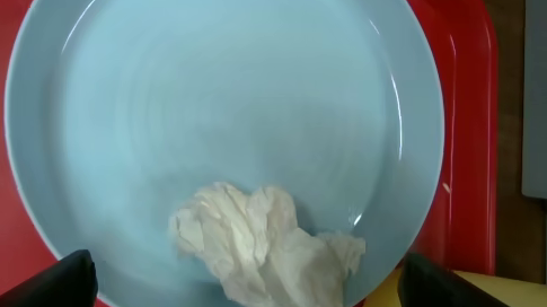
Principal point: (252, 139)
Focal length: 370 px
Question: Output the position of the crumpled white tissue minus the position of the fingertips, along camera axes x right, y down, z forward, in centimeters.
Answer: (0.7, 0.8, 3.5)

